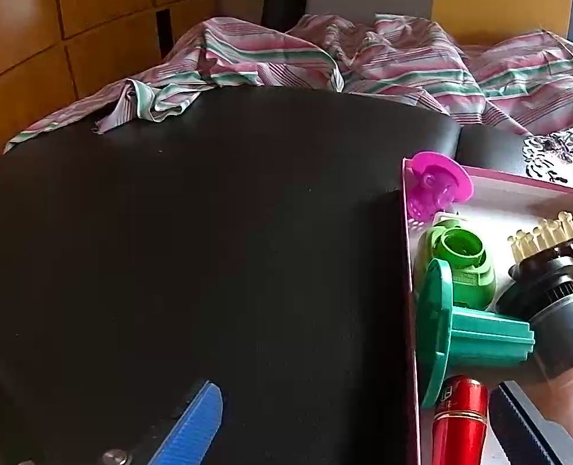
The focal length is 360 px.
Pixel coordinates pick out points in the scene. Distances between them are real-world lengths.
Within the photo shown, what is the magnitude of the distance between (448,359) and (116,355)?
0.203 meters

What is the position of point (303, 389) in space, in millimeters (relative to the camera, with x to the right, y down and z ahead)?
(8, 85, 182)

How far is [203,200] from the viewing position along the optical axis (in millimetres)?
330

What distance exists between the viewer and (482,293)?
17.5 centimetres

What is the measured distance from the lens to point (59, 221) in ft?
1.129

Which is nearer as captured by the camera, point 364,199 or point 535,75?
point 364,199

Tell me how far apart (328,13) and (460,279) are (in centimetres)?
100.4

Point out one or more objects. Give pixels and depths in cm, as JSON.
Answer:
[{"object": "black table", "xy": [170, 254], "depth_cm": 27.7}, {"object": "red tube", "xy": [457, 449], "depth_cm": 11.8}, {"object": "pink-rimmed white box", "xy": [410, 456], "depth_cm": 12.2}]

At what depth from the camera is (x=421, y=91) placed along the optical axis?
1.753 feet

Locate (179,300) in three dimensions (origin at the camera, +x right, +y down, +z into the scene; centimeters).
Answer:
(-7.7, 4.5, 24.1)

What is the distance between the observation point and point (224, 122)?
1.540ft

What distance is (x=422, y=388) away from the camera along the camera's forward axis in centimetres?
14.6

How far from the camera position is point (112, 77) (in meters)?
0.944

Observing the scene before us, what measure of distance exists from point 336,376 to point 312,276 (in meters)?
0.078

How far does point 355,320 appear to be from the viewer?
214 millimetres

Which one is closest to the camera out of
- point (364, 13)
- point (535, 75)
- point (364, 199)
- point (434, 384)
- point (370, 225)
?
point (434, 384)

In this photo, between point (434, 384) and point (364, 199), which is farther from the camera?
point (364, 199)

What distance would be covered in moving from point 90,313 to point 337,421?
19.7cm
